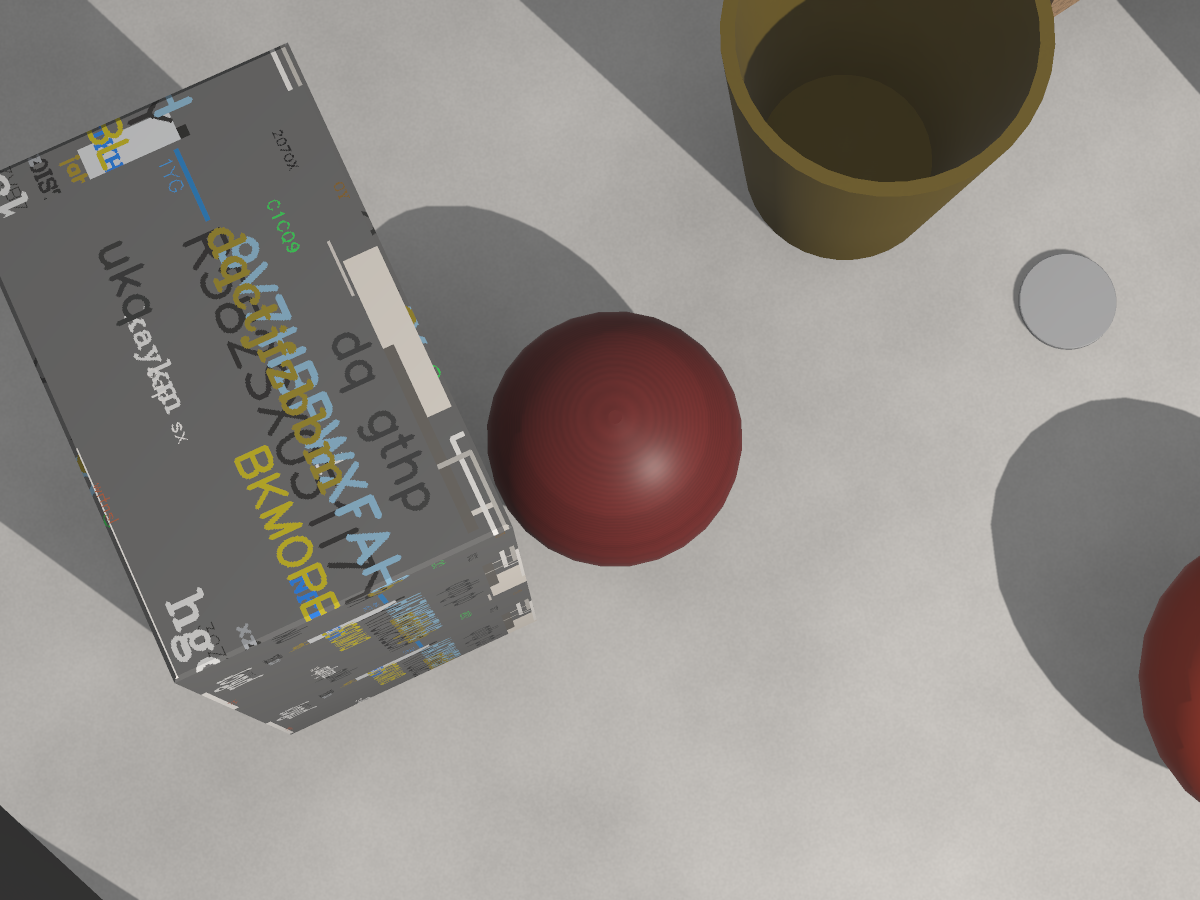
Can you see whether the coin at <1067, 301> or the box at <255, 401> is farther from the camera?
The coin is deeper.
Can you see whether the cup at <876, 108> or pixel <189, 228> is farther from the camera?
The cup at <876, 108> is deeper.
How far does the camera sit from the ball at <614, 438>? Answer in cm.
Roughly 55.7 centimetres.
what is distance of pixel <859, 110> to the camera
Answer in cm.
That's 62.2 centimetres.
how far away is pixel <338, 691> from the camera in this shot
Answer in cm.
I'd estimate 56.1 centimetres.
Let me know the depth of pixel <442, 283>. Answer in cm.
About 62.0 centimetres from the camera.
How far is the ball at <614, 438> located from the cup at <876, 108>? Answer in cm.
I get 12.0 centimetres.
